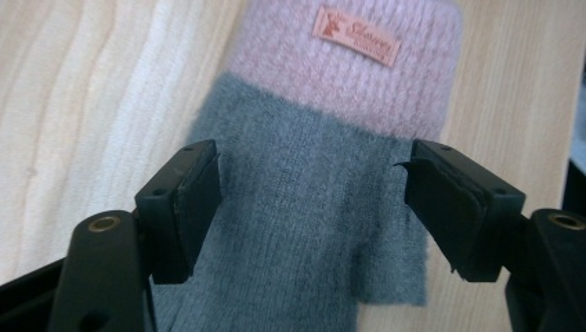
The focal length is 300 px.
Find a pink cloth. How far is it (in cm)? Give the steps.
Position in the image: (384, 100)
Edges: (236, 45), (452, 72)
Apparent size = √((452 − 236)² + (72 − 45)²) = 218 px
True size ≈ 8.1 cm
Depth = focal length × true size ÷ apparent size = 300 × 8.1 ÷ 218 = 11.1 cm
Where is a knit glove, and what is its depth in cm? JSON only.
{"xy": [328, 93], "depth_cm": 10.6}
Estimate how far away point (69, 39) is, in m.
0.131
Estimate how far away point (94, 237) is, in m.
0.061
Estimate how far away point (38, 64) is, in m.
0.128
